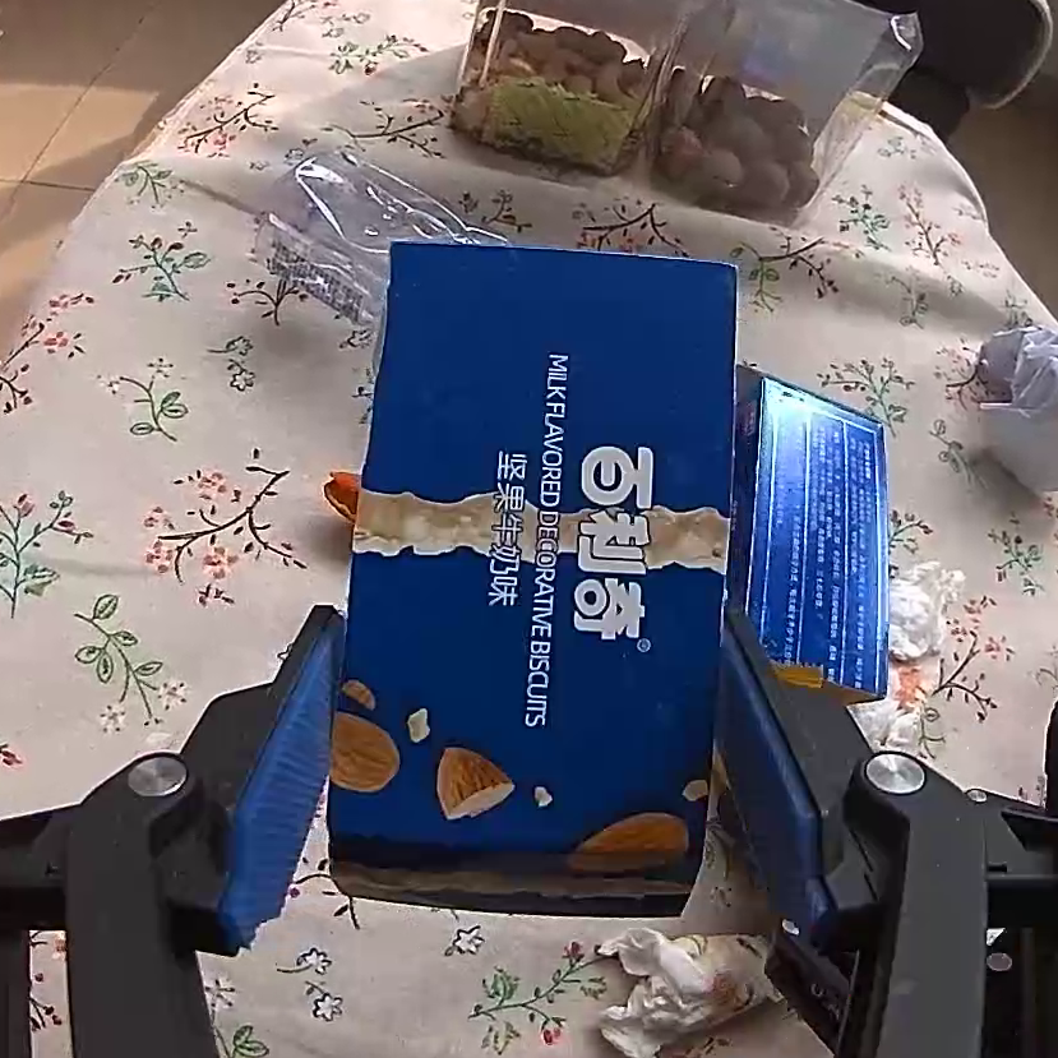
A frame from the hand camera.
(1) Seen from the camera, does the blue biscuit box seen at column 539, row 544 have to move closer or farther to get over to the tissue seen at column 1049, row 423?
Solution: Farther.
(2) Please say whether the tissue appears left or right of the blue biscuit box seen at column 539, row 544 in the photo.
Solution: Right.
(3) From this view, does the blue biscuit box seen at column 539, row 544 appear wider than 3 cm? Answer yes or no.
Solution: Yes.
